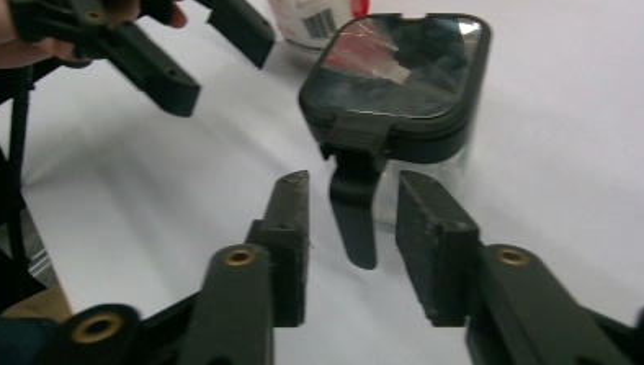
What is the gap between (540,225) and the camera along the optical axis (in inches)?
7.23

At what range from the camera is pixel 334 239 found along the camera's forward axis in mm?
211

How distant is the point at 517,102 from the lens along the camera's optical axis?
0.235 meters

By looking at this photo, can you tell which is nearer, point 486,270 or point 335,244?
point 486,270

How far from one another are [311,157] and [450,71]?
12.7 cm

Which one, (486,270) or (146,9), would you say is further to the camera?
(146,9)

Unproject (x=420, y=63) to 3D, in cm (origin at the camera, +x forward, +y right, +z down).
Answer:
(15.0, 4.2, -5.1)

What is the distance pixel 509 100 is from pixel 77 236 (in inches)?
12.84

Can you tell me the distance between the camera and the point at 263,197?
0.798 feet

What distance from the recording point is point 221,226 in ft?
0.781

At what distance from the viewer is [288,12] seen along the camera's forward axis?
26.3cm

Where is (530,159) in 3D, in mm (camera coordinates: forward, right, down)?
(207, 123, -14)

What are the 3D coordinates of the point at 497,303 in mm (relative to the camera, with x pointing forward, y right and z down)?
(61, 30, 21)

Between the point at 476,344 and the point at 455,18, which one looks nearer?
the point at 476,344

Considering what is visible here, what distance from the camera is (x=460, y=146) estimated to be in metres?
0.141

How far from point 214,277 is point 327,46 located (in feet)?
0.454

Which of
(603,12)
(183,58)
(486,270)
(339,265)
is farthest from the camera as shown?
(183,58)

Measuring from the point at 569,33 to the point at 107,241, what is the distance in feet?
1.218

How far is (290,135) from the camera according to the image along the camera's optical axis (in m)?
0.271

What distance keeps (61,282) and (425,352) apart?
244mm

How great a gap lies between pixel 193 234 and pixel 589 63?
0.293 m

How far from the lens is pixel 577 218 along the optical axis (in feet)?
0.594

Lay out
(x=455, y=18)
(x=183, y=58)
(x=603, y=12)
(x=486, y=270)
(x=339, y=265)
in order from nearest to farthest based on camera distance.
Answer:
(x=486, y=270) → (x=455, y=18) → (x=339, y=265) → (x=603, y=12) → (x=183, y=58)
